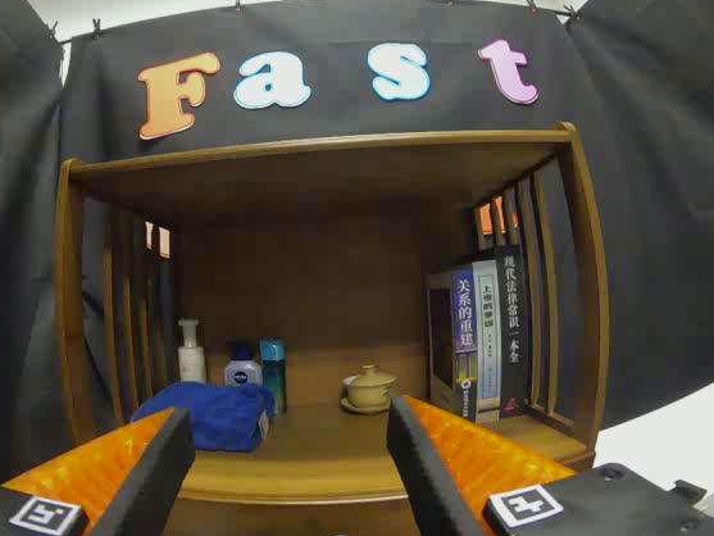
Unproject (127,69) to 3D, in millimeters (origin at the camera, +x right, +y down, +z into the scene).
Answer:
(-752, -769, 1110)

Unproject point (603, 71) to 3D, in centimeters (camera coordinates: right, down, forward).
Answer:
(96.3, -79.2, 119.7)

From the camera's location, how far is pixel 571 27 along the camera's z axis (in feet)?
4.180

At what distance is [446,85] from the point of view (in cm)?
116.9

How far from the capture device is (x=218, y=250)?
75.0 centimetres

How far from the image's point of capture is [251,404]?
54.4 cm

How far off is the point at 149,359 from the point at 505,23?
1609 mm

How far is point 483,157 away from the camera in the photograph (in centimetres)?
45.7

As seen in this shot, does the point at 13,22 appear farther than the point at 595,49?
No

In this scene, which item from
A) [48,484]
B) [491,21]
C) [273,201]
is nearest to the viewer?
[48,484]

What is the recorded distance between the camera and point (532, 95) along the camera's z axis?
1196mm

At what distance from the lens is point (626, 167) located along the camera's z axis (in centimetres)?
119.6

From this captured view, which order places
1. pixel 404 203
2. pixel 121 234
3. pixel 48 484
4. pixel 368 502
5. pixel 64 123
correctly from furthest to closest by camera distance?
pixel 64 123 → pixel 404 203 → pixel 121 234 → pixel 368 502 → pixel 48 484

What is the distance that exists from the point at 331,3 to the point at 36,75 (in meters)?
1.057

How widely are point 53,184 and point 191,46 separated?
700 mm

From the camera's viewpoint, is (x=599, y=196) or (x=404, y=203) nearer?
(x=404, y=203)

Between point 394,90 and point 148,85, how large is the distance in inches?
31.07

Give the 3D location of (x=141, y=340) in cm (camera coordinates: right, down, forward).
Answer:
(-31.2, 12.9, 55.3)

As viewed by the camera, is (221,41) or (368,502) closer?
(368,502)

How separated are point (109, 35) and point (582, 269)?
1667 mm

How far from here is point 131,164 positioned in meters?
0.389

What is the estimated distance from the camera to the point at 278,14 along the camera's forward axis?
115.8cm

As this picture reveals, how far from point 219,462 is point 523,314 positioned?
1.493 feet
